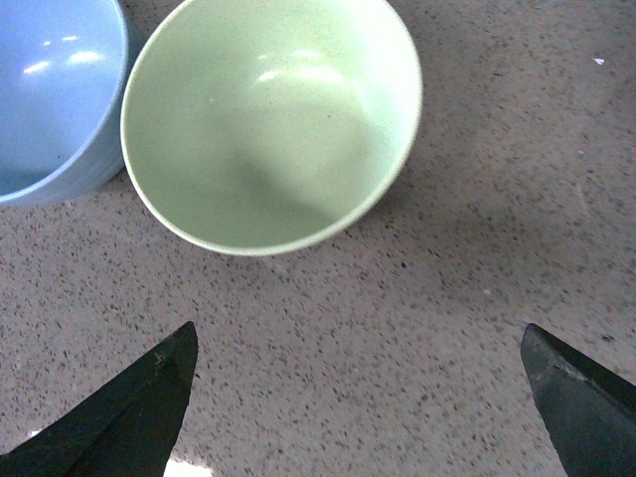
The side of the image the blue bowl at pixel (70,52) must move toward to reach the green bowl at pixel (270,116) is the right.
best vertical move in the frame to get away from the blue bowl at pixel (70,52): down
